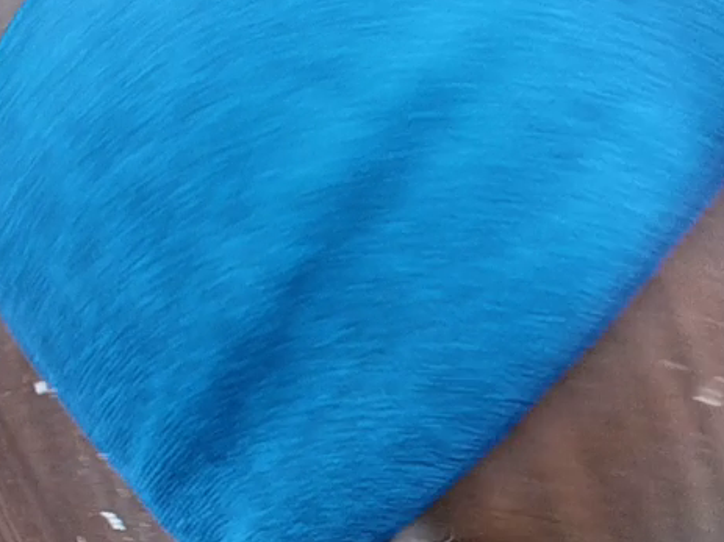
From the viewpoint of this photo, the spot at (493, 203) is 8 centimetres away.
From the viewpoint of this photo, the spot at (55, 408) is 12 centimetres away.
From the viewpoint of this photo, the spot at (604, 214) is 8 centimetres away.
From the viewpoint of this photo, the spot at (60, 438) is 12 centimetres away.
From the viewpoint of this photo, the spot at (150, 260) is 10 centimetres away.
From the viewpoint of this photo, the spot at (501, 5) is 8 centimetres away.
